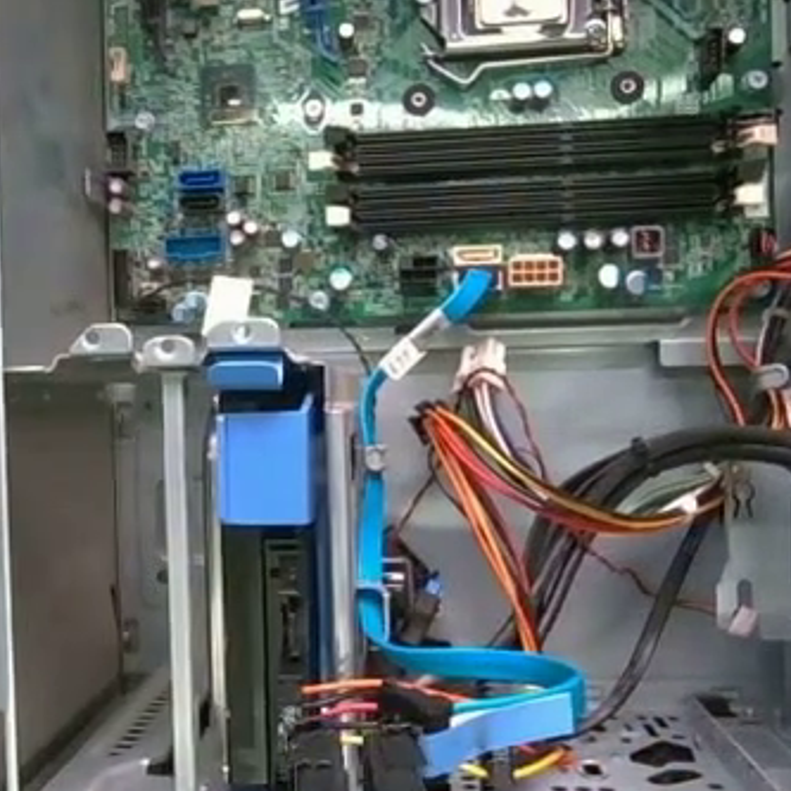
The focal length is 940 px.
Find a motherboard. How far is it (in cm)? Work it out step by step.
Pixel: (407, 60)
Endpoints: (108, 79), (773, 79)
Apparent size = 773 - 108 = 665 px
Physical size ≈ 24.8 cm
Depth = focal length × physical size / apparent size = 940 × 24.8 / 665 = 35.1 cm
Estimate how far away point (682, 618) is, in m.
0.36
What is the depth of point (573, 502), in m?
0.29
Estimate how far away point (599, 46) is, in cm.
34.4
